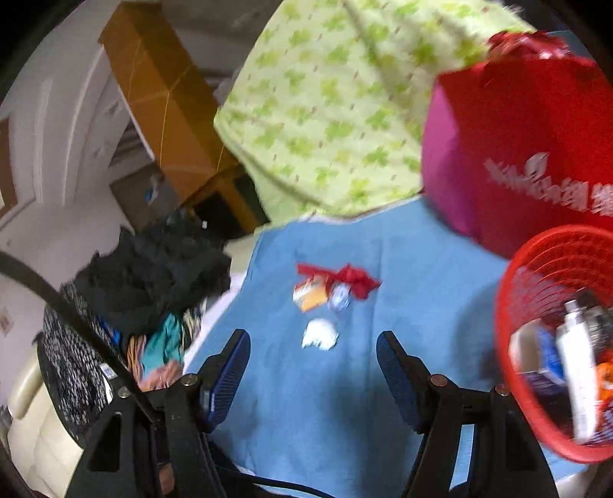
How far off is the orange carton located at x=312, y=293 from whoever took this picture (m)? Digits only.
0.504
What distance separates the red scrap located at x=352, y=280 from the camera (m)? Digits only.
0.450
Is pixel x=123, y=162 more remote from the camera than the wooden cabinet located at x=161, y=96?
yes
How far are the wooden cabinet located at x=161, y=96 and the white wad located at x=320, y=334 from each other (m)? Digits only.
1.417
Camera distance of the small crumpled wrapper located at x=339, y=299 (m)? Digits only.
0.450
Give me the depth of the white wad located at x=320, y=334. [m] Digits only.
0.401
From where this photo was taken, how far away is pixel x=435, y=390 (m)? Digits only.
0.067
